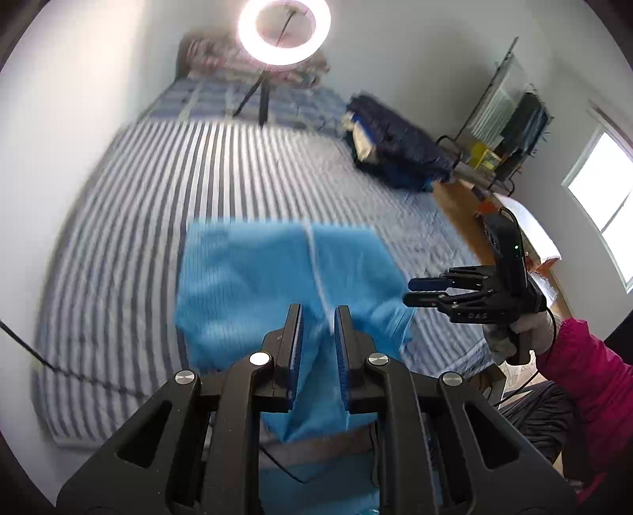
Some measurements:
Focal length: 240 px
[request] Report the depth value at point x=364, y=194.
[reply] The camera is 599 millimeters from point x=364, y=194.
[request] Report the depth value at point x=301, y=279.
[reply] The camera is 367 millimeters from point x=301, y=279.
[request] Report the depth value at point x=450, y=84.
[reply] The camera is 1587 millimeters from point x=450, y=84.
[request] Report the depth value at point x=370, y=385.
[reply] The camera is 70 millimeters from point x=370, y=385.
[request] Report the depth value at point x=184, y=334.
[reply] The camera is 262 millimeters from point x=184, y=334.
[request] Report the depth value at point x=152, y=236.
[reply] The camera is 326 millimeters from point x=152, y=236.
